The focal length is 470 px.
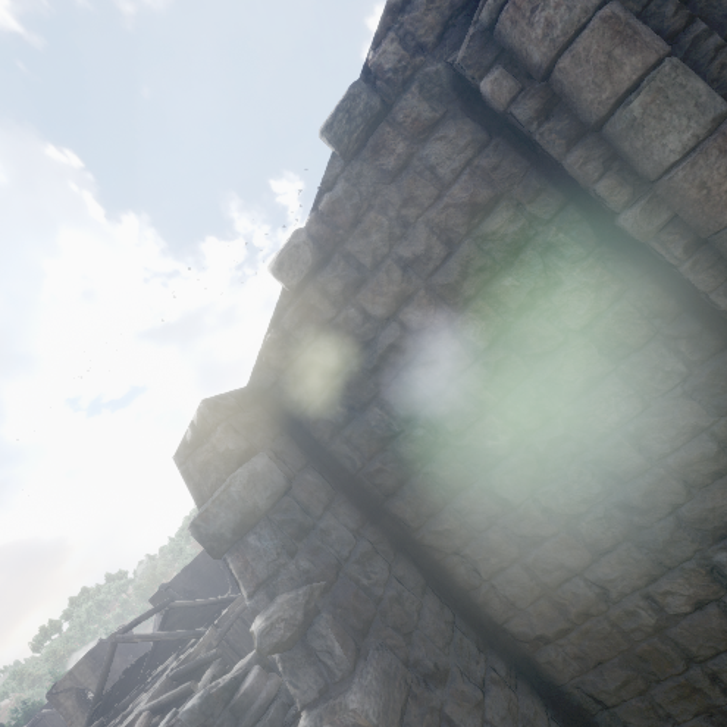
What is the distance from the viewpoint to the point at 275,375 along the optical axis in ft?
18.4

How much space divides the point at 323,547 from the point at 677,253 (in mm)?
4116

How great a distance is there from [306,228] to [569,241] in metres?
2.67

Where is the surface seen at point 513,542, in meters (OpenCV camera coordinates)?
(1.64, 1.96, 5.09)

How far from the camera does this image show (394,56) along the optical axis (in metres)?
4.55

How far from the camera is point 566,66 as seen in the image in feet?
12.1

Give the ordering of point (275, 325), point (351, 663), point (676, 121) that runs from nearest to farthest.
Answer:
1. point (676, 121)
2. point (351, 663)
3. point (275, 325)

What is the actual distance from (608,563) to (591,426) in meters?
1.49

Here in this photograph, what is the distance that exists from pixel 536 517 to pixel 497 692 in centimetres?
181

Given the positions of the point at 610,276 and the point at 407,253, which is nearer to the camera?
the point at 610,276

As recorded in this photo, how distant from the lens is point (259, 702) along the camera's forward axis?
22.4 feet

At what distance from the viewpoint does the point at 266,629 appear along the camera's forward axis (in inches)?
156

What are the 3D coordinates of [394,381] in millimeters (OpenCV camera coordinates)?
(343, 198, 5153)

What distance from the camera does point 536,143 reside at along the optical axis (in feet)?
13.8

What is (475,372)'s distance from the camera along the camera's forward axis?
4.87m

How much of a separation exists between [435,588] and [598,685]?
203 centimetres

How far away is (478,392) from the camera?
16.1 feet

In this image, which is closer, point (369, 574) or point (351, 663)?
point (351, 663)

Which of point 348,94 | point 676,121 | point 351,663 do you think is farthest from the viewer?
point 348,94

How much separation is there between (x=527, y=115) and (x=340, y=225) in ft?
6.68

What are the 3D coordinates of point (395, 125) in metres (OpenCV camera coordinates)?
(0.32, -2.34, 4.66)

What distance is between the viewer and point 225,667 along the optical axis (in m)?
20.2

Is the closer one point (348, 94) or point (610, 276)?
point (610, 276)
